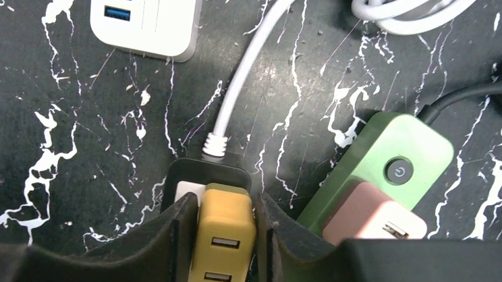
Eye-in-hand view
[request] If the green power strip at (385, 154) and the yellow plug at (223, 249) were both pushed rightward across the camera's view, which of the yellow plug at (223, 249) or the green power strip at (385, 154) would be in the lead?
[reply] the green power strip
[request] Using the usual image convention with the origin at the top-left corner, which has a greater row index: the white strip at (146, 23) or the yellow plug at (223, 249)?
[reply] the yellow plug
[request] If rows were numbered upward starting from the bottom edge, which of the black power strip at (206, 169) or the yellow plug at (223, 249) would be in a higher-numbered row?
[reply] the black power strip
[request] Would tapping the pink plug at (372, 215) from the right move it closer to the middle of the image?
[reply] yes
